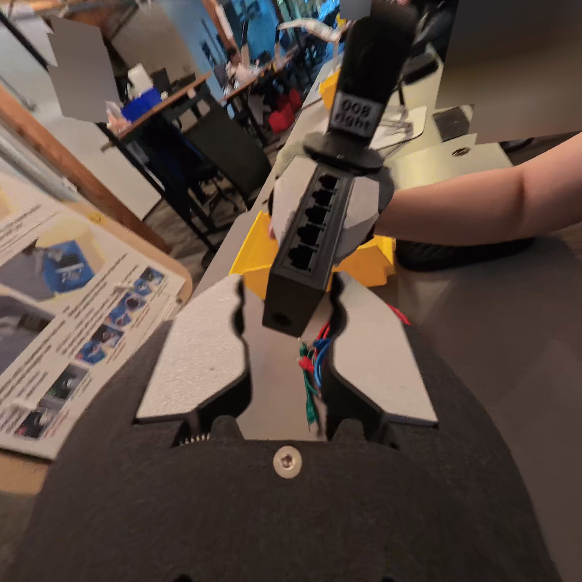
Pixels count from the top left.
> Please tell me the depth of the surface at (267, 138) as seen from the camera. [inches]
171.4 in
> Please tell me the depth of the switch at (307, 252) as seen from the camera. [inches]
4.5 in
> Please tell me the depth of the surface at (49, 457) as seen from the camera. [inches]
10.8 in
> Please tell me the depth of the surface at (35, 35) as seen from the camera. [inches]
143.8 in
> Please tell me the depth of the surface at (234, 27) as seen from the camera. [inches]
178.2 in
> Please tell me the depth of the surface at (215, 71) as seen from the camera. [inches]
156.1 in
